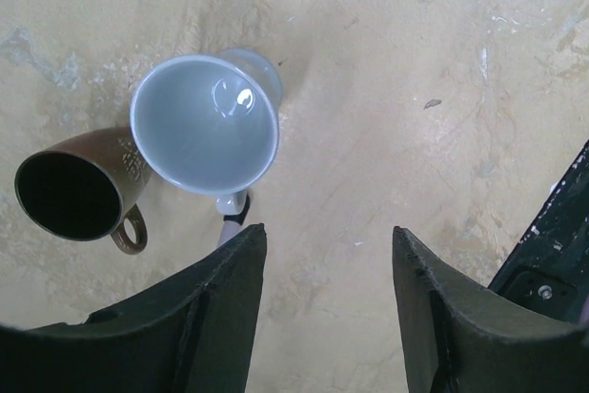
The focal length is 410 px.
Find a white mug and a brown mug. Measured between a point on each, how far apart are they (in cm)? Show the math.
White mug: pixel (208, 97), depth ~ 30.2 cm
Brown mug: pixel (81, 178), depth ~ 31.0 cm
Gap across the image ~ 11.7 cm
Depth gap = 31.0 - 30.2 = 0.8 cm
Distance = sqrt(gap across the image**2 + depth gap**2) = sqrt(11.7**2 + 0.8**2) = 11.7 cm
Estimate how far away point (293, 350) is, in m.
0.443
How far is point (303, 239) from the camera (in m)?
0.385
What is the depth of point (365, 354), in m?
0.449
